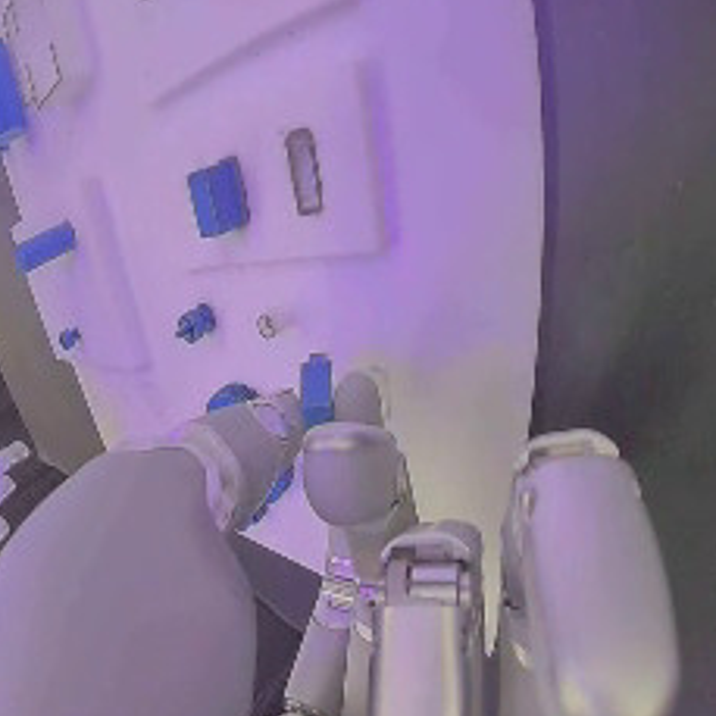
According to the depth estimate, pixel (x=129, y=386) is 30 centimeters from the camera.
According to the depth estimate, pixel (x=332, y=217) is 15 centimeters from the camera.
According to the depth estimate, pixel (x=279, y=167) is 15 centimeters from the camera.
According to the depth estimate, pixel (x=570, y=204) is 12 centimeters from the camera.
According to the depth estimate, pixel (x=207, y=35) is 15 centimeters from the camera.
